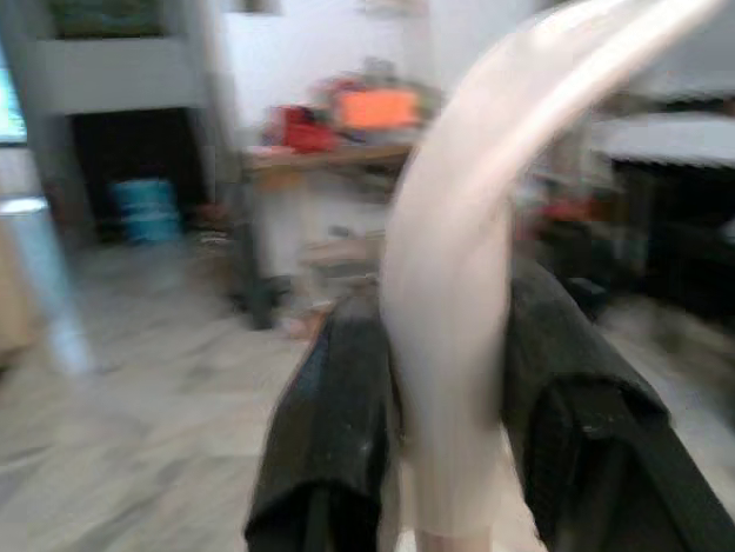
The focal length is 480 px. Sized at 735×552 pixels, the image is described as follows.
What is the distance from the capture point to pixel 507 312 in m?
0.072

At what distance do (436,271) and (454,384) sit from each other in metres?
0.020

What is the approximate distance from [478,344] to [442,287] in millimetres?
11

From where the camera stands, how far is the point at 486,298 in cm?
6.8

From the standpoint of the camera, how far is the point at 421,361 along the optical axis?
0.073 m

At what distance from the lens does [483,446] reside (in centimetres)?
8.3

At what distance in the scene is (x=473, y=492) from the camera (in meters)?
0.090

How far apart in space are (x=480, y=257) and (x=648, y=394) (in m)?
0.030

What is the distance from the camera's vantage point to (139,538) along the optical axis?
87.8 centimetres

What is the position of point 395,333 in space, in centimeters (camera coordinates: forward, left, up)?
(7.4, -0.4, -0.9)

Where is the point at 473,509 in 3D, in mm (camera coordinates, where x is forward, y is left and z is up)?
(93, -21, -46)

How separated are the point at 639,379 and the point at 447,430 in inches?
1.22

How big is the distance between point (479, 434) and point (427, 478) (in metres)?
0.016

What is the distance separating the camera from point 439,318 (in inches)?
2.70

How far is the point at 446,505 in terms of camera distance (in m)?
0.092

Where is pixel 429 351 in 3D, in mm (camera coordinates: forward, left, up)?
(72, -9, -11)

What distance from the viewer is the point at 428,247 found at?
0.065 metres
